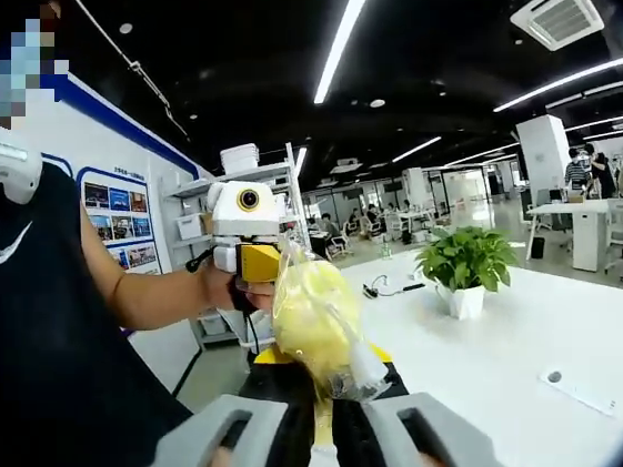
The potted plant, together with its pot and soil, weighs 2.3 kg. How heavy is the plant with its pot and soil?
2.3 kg

Could you check if the surface at (158, 176) is closer to the camera than 100 cm? Reply YES or NO.
NO.

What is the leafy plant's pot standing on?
The pot is standing on a white table.

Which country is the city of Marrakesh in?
Morocco

In three-dimensional space, how far apart are the white table at (501, 352) and the potted plant at (465, 266) (cm)? Leave out the unit.
29

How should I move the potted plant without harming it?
Hold it by the pot, keeping it upright.

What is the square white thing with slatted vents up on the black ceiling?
It looks like a ceiling air conditioning unit.

